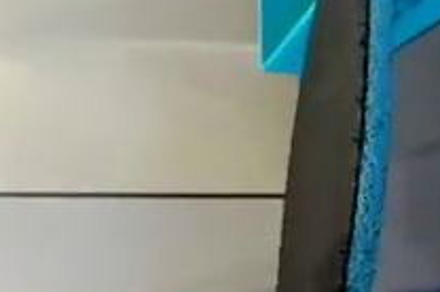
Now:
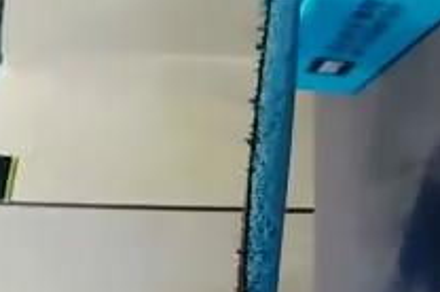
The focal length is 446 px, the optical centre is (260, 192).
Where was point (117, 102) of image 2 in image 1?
[87, 89]
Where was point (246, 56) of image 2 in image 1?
[222, 41]
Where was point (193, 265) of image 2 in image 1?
[167, 253]
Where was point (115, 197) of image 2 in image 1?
[87, 186]
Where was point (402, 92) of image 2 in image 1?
[408, 79]
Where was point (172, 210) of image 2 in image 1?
[145, 198]
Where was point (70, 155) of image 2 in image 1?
[41, 144]
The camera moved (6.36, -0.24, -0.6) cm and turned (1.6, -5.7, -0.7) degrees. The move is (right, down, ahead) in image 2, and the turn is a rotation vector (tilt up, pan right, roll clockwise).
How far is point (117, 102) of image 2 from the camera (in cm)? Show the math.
In image 1: (87, 89)
Lens distortion: too large to triangulate
Estimated depth ≈ 164.7 cm
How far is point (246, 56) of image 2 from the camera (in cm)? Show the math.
In image 1: (222, 41)
Lens distortion: too large to triangulate
Estimated depth ≈ 181.8 cm
